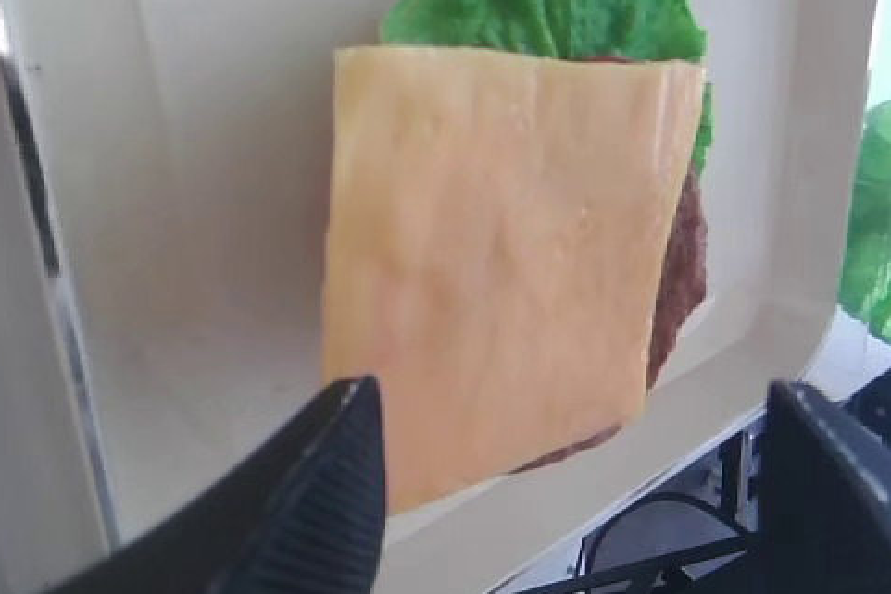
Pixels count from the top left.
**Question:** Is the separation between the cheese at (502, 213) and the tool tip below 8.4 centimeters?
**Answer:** Yes

